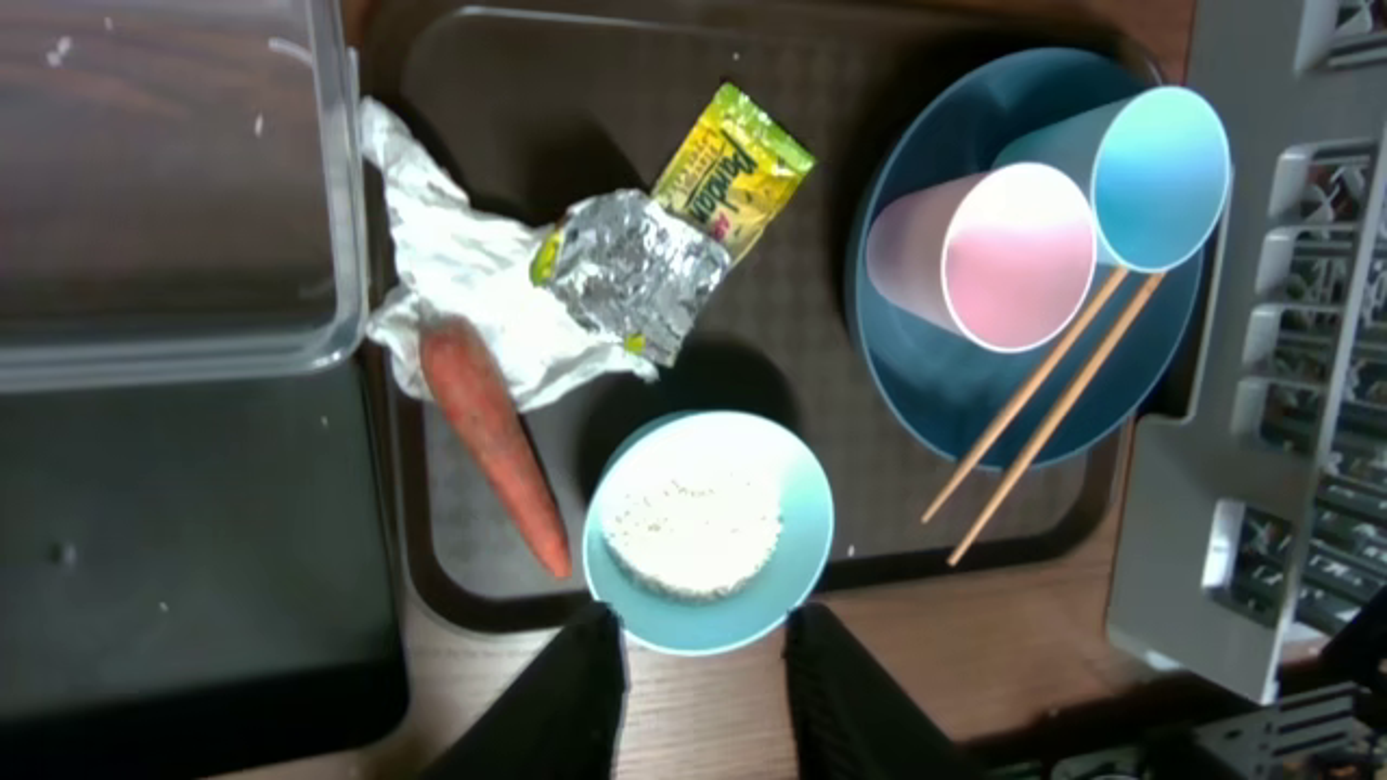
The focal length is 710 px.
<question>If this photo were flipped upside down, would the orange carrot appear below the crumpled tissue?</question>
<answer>no</answer>
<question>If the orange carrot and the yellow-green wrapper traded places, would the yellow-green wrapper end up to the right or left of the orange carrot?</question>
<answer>left</answer>
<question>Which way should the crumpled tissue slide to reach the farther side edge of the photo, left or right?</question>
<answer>right</answer>
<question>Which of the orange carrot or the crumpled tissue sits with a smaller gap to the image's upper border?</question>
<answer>the crumpled tissue</answer>
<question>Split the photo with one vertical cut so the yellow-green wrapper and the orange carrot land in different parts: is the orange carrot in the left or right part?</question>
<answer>left</answer>
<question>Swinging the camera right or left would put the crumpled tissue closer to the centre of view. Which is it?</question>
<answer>left</answer>
